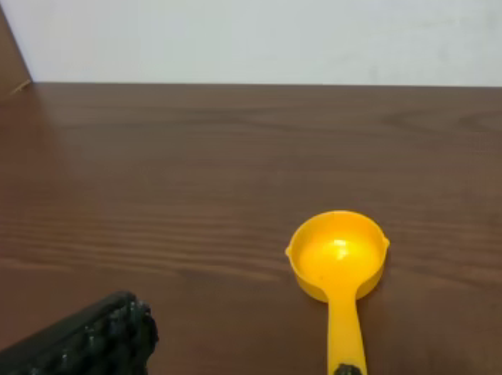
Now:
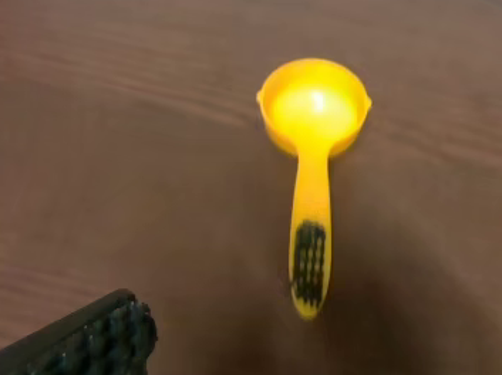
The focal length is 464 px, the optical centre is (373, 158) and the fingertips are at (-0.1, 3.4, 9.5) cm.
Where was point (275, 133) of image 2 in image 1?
[306, 284]
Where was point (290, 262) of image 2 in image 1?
out of view
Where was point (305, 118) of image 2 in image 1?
[330, 265]
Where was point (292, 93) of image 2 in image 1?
[317, 244]
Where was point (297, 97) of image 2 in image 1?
[322, 247]
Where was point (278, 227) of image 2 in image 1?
[315, 374]
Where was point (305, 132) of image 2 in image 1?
[332, 279]
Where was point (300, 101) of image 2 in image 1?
[325, 251]
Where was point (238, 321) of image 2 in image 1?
out of view
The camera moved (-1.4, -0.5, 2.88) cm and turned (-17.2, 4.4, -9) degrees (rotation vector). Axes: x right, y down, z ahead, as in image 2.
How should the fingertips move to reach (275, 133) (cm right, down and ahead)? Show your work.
Same point in image 1: (306, 284)
Lens distortion: small, but the point shifts too little to triangulate reliably
Estimated depth ≈ 27.8 cm
Right of the camera = (x - centre x) * depth / focal length = (275 - 373) * 27.8 / 464 = -5.9 cm
Down from the camera = (y - centre y) * depth / focal length = (133 - 158) * 27.8 / 464 = -1.5 cm
From the fingertips = (right, down, depth) - fingertips = (-5.9, -1.5, 27.8) - (-0.1, 3.4, 9.5) = (-5.8, -4.9, 18.3) cm
Between the fingers? no
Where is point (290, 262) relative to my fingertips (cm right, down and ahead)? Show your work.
Same point in image 1: out of view, so can't triangulate
Estimated depth ≈ 22.7 cm
Right of the camera = (x - centre x) * depth / focal length = (290 - 373) * 22.7 / 464 = -4.1 cm
Down from the camera = (y - centre y) * depth / focal length = (262 - 158) * 22.7 / 464 = 5.1 cm
From the fingertips = (right, down, depth) - fingertips = (-4.1, 5.1, 22.7) - (-0.1, 3.4, 9.5) = (-4.0, 1.7, 13.2) cm
Between the fingers? no
